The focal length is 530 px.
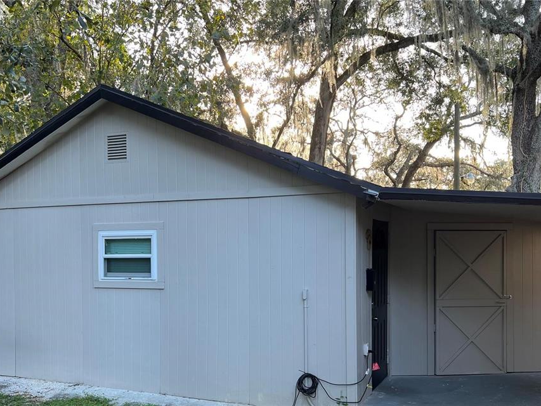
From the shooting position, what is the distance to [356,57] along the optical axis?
11.1m

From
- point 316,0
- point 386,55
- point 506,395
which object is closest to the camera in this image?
point 506,395

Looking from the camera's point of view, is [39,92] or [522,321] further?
[39,92]

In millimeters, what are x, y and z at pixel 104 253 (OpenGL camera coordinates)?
(-1921, -585, -6087)

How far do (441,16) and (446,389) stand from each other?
251 inches

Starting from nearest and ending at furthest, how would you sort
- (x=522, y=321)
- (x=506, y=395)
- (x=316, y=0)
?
(x=506, y=395), (x=522, y=321), (x=316, y=0)

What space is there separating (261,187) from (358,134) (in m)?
14.2

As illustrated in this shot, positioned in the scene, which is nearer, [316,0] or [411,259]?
[411,259]

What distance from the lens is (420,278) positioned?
6.51m

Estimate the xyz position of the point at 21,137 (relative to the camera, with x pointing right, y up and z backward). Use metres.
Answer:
(-5.13, 1.34, -10.82)

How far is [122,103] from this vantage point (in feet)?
19.0

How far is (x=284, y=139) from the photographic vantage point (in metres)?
16.6

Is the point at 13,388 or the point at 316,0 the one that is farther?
the point at 316,0

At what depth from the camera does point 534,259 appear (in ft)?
21.8

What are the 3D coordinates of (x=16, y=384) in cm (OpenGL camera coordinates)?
(-302, -215, -622)

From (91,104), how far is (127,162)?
768 millimetres

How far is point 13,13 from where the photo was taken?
9.39 meters

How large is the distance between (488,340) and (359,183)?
321 centimetres

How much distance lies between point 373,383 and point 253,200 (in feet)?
8.06

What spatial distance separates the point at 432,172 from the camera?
18.6 m

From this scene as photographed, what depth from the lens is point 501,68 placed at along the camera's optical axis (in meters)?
10.0

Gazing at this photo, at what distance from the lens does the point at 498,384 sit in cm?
601

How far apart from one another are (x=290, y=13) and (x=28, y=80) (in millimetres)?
5744
